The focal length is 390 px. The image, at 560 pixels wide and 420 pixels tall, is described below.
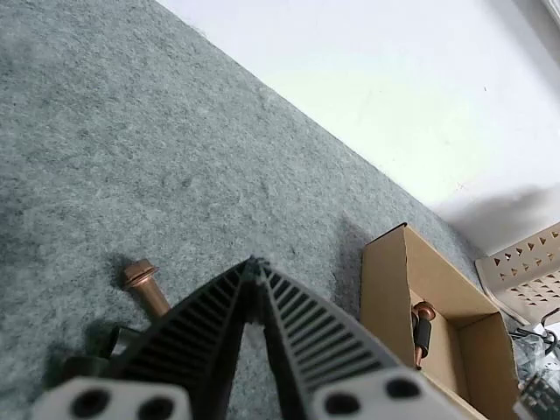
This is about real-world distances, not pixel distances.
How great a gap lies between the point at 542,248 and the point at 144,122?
538mm

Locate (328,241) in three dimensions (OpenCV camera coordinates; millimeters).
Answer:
(43, 28, 348)

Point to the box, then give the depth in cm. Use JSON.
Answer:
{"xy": [385, 280], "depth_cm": 32.3}

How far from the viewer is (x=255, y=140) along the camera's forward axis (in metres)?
0.36

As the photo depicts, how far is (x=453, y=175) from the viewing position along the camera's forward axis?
0.54 metres

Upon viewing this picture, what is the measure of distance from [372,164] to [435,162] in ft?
0.27

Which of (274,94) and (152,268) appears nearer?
(152,268)

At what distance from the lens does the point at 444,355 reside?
37.4 cm

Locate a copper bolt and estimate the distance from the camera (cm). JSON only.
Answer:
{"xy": [143, 287], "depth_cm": 19.5}

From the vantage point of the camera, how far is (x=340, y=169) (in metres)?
0.45

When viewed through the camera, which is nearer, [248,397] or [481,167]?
[248,397]

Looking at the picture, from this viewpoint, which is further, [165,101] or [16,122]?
[165,101]

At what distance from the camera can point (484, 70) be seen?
1.402 feet

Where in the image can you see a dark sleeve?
(124, 339)

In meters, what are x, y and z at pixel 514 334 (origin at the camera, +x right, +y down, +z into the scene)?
(0.299, 0.159, 0.504)

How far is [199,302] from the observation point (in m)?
0.11

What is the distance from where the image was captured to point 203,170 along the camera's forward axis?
0.29 metres

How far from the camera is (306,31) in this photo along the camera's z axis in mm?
395

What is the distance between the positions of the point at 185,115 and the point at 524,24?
347mm

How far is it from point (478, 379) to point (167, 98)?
372mm
